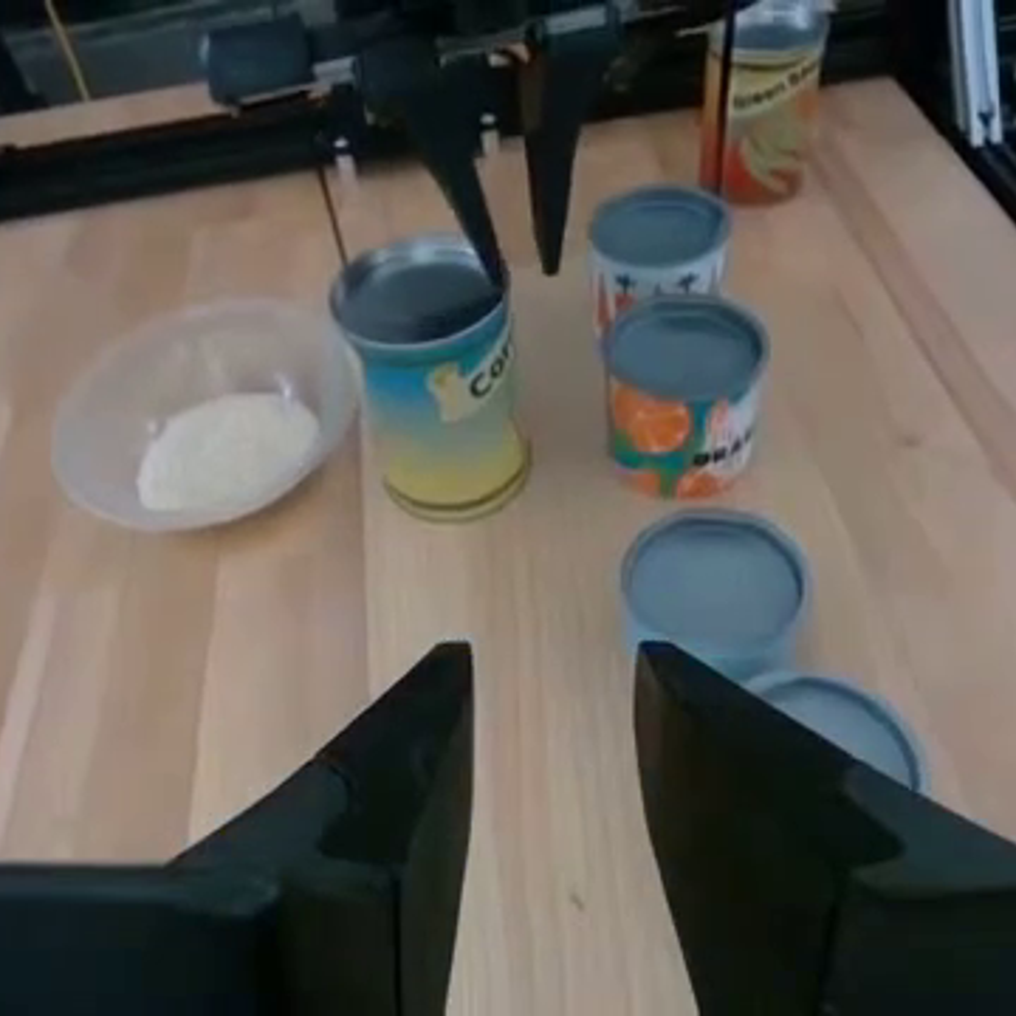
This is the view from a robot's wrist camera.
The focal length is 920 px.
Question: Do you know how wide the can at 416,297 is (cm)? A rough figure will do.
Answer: 6 centimeters.

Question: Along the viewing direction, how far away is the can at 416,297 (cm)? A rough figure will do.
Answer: 34 centimeters.

